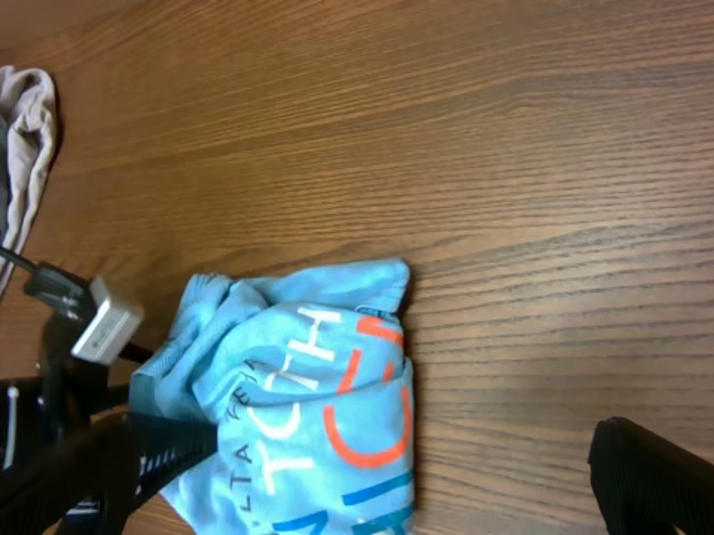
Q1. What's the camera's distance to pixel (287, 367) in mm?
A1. 309

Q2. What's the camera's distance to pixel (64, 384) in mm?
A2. 291

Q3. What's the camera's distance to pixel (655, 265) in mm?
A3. 269

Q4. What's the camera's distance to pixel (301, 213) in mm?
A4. 373

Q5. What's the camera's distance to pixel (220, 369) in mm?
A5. 327

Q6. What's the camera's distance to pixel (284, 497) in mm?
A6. 285

